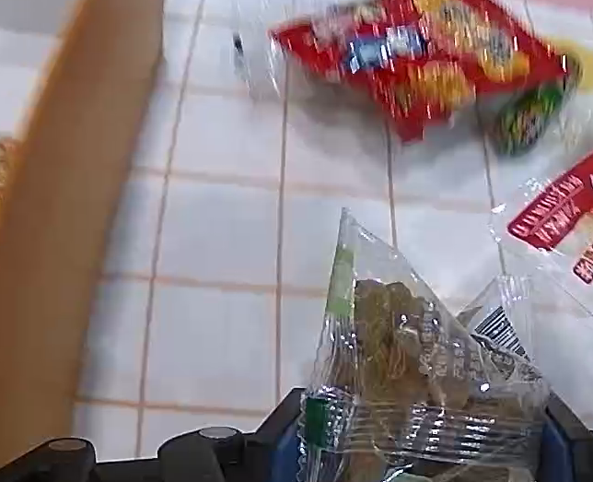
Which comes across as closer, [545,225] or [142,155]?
[545,225]

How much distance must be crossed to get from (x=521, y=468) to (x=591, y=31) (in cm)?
36.0

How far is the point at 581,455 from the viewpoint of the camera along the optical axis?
0.326 ft

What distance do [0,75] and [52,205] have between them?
0.534 feet

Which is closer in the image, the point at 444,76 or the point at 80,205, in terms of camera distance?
the point at 80,205

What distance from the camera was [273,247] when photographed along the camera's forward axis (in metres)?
0.275

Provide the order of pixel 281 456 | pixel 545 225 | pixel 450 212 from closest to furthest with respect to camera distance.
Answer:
pixel 281 456, pixel 545 225, pixel 450 212

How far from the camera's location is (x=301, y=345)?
0.254 metres

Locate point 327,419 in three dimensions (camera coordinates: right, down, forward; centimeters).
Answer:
(0.5, 3.3, 12.4)

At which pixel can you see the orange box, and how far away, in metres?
[93, 141], 0.203 metres

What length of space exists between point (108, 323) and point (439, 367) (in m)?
0.156

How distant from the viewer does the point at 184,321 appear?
0.253 metres

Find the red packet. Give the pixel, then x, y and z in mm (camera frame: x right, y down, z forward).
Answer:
(424, 53), at (54, -81, 286)

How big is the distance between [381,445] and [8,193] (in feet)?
0.292

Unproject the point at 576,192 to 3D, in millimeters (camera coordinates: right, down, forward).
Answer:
(82, -15, 190)

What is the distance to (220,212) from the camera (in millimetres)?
279

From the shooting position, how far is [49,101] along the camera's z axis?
15.2cm

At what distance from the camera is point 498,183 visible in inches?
12.28

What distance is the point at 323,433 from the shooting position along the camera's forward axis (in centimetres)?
12.3
